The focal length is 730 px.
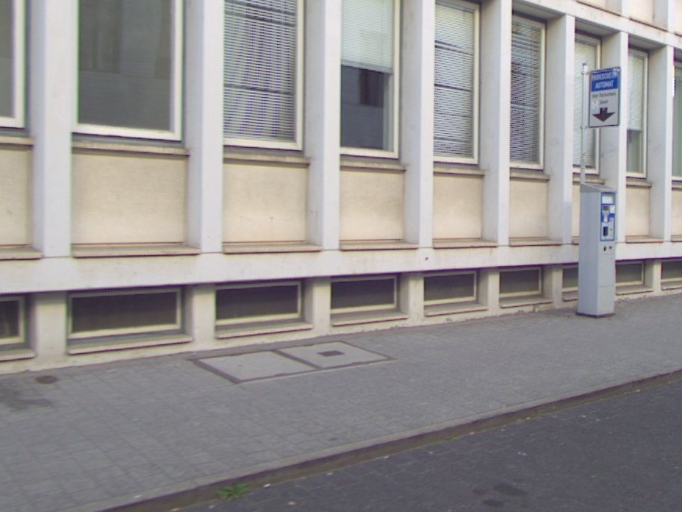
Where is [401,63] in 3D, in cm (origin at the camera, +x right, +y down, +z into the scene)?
(69, -210, 819)

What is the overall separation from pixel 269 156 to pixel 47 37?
7.29ft

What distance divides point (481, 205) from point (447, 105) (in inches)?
50.4

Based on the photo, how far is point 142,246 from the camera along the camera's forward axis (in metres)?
6.39

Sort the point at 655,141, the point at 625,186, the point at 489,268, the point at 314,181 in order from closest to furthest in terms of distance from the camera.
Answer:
1. the point at 314,181
2. the point at 489,268
3. the point at 625,186
4. the point at 655,141

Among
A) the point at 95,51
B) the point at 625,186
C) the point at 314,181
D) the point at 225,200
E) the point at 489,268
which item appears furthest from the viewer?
the point at 625,186

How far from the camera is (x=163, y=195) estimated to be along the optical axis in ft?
21.8

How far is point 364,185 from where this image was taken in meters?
7.91

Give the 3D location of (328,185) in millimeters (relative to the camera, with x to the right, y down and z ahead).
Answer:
(-116, -689, 7355)

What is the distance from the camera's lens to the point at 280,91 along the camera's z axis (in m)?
7.35

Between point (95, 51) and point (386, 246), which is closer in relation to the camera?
point (95, 51)

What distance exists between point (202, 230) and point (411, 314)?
2.74 m

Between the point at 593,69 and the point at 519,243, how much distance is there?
2.43 m

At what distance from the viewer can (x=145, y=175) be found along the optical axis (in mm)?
6518

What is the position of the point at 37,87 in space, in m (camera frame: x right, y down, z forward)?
(-2.36, -1.28, 5.87)

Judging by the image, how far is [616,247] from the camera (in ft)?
33.9

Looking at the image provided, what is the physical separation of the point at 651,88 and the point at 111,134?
335 inches

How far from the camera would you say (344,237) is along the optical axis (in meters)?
7.82

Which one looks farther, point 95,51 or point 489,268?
point 489,268

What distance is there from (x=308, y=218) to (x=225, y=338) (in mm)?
1450

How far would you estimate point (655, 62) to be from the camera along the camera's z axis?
438 inches

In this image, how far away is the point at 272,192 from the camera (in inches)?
287

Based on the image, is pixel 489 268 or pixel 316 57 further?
pixel 489 268
